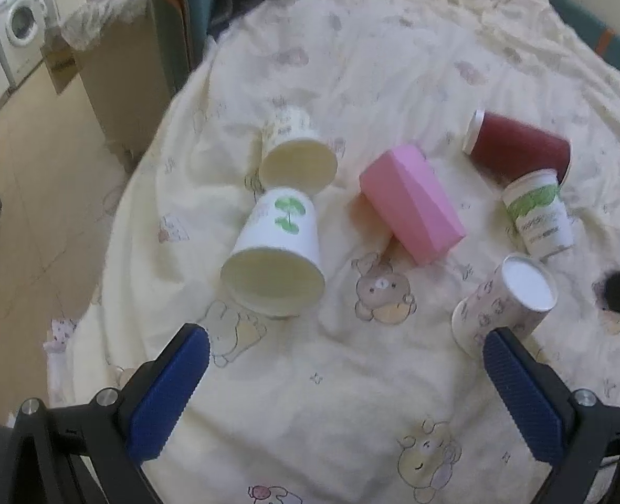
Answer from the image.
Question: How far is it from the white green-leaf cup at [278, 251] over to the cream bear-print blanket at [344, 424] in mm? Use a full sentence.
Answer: The distance separating the white green-leaf cup at [278, 251] and the cream bear-print blanket at [344, 424] is roughly 117 mm.

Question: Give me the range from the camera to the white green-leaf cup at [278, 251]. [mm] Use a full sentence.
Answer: The white green-leaf cup at [278, 251] is at a depth of 196 mm.

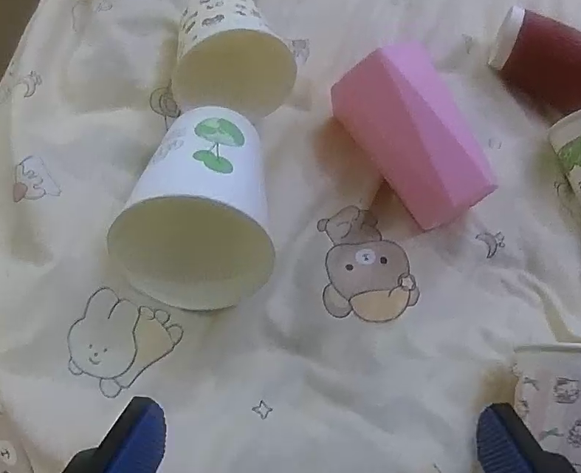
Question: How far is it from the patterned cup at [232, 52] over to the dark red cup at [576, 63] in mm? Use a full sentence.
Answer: The distance separating the patterned cup at [232, 52] and the dark red cup at [576, 63] is roughly 248 mm.

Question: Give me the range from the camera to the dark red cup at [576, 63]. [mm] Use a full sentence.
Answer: The dark red cup at [576, 63] is at a depth of 275 mm.

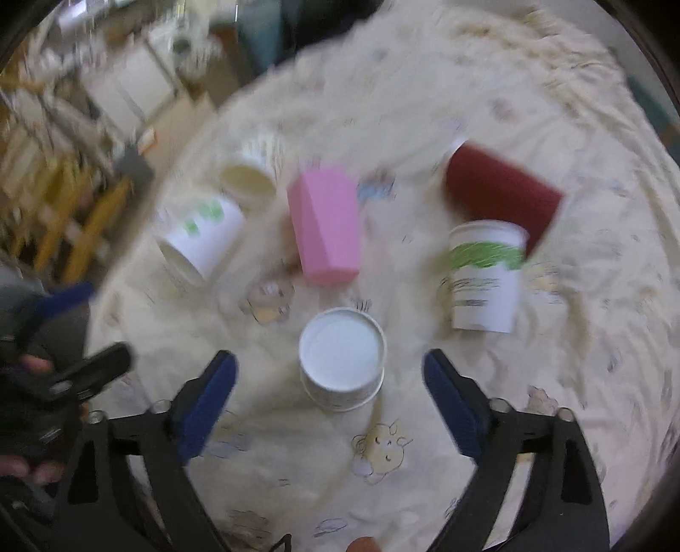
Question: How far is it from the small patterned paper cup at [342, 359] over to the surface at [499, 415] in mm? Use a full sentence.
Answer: The distance separating the small patterned paper cup at [342, 359] and the surface at [499, 415] is roughly 100 mm.

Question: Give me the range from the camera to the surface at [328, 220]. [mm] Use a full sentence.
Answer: The surface at [328, 220] is at a depth of 212 mm.

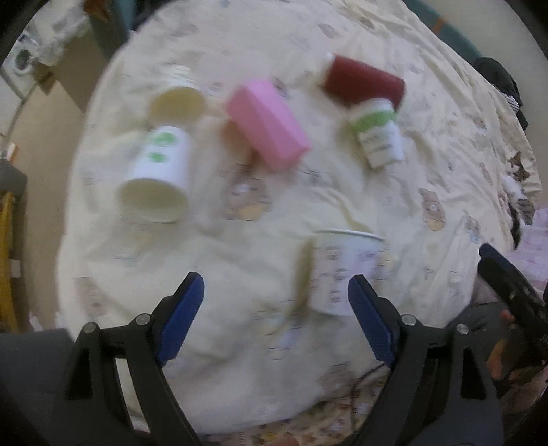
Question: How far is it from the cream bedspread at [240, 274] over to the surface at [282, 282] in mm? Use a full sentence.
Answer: The distance separating the cream bedspread at [240, 274] and the surface at [282, 282] is roughly 40 mm.

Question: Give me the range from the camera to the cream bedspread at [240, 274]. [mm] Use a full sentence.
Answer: The cream bedspread at [240, 274] is at a depth of 189 mm.

